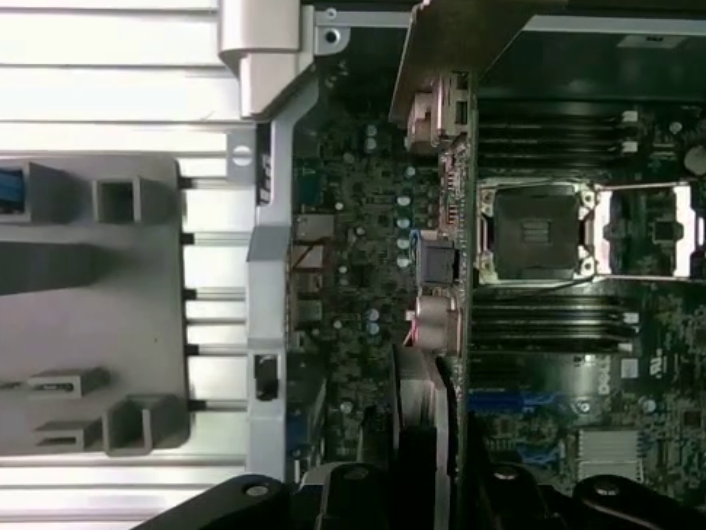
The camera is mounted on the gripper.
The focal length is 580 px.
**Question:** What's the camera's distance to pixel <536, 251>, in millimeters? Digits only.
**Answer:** 385

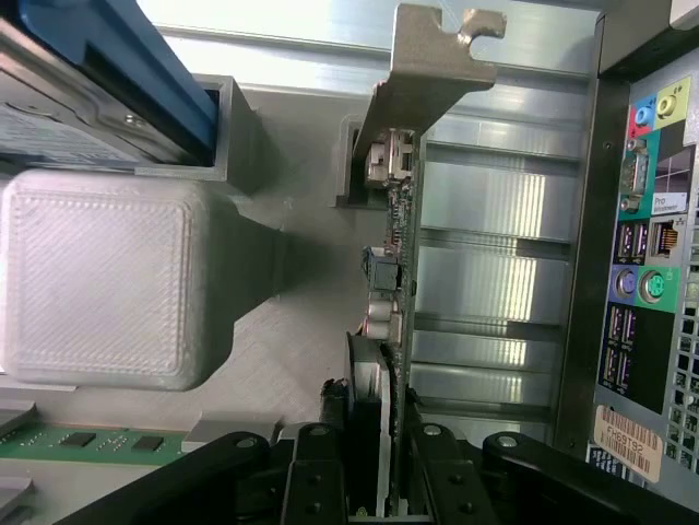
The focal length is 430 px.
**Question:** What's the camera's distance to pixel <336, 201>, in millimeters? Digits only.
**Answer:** 185

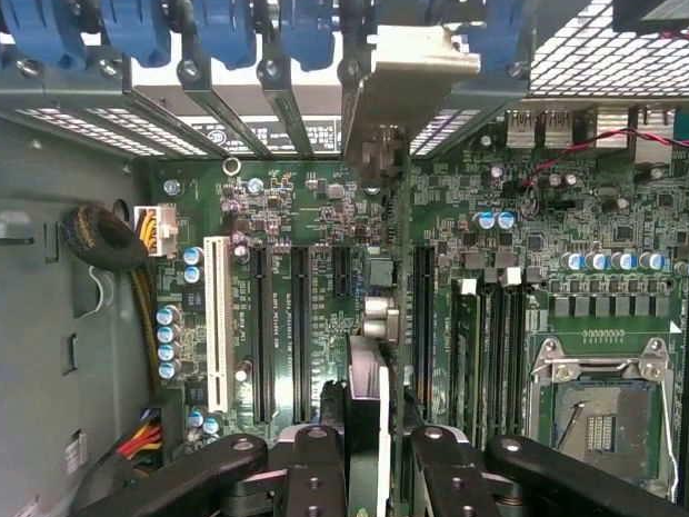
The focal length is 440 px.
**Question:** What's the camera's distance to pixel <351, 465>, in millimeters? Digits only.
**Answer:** 112

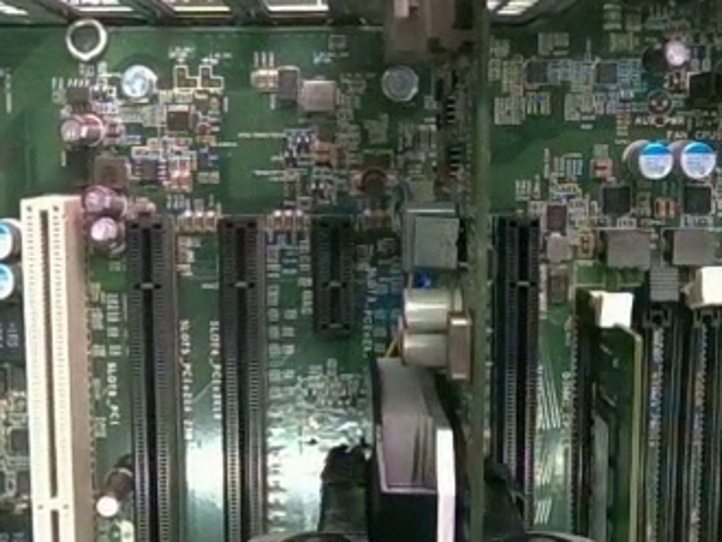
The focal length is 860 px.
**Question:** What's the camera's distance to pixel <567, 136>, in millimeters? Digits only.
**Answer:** 193

